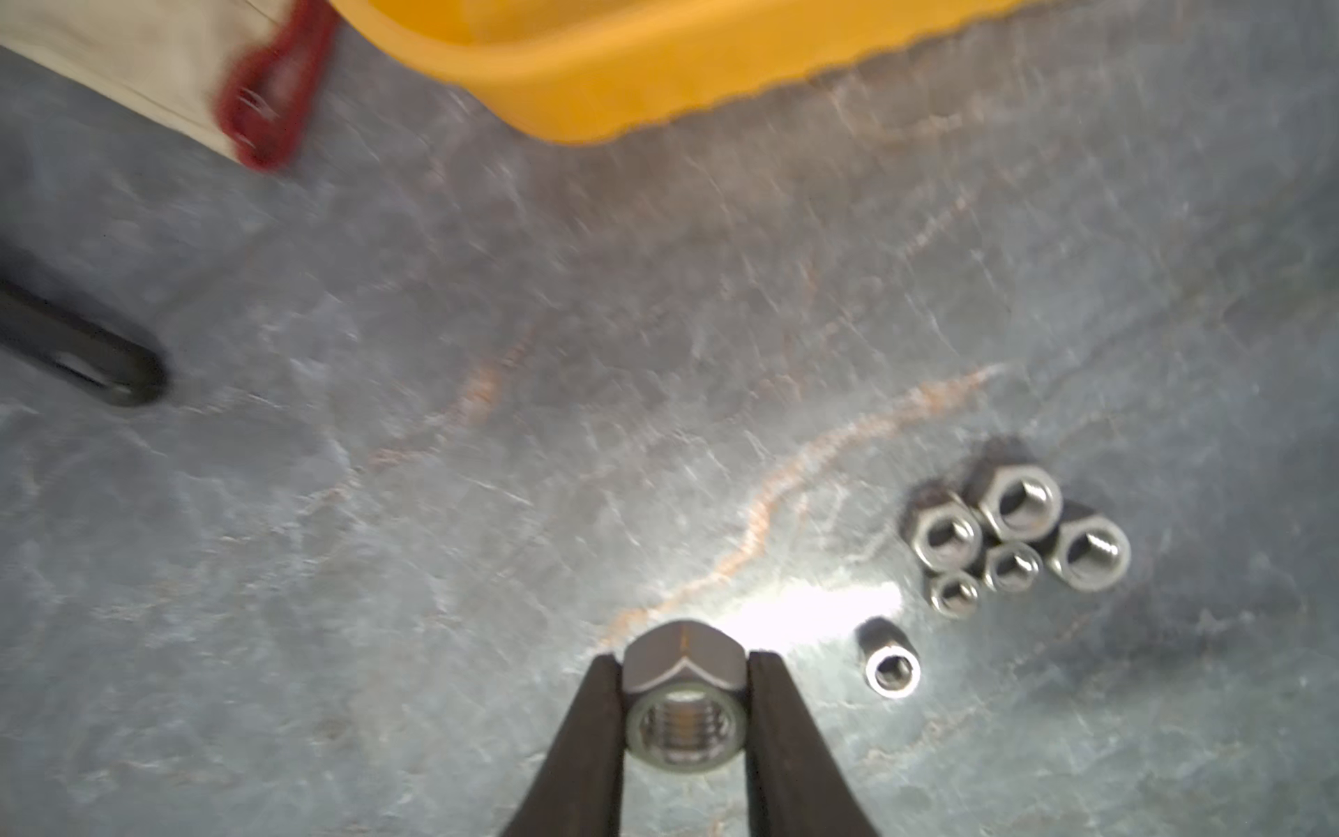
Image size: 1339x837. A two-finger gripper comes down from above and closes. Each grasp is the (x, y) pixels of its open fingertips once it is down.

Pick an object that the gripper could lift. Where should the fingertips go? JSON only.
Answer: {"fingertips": [[838, 693], [941, 635]]}

